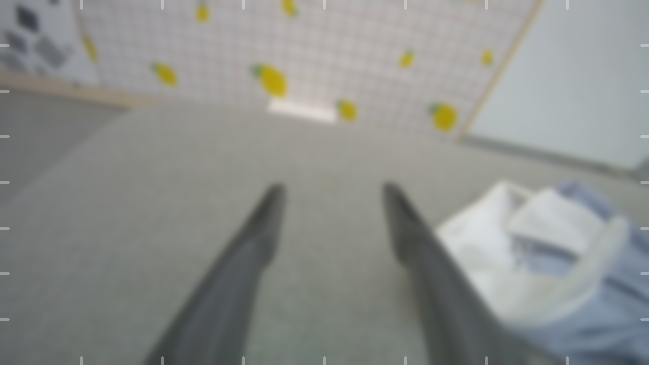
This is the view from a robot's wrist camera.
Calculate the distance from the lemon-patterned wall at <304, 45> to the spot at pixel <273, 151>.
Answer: 21 inches
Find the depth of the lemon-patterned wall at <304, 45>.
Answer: 27 inches
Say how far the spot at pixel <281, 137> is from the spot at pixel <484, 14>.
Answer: 27 inches
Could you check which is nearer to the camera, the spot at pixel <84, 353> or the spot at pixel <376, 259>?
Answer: the spot at pixel <84, 353>
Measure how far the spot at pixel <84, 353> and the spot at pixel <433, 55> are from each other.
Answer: 32 inches
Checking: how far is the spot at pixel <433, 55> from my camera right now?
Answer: 27 inches
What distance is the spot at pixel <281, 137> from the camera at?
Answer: 11 inches
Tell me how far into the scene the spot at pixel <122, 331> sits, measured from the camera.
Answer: 5 inches
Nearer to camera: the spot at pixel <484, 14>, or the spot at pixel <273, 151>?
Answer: the spot at pixel <273, 151>
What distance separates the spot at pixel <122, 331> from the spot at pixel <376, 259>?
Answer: 6 inches
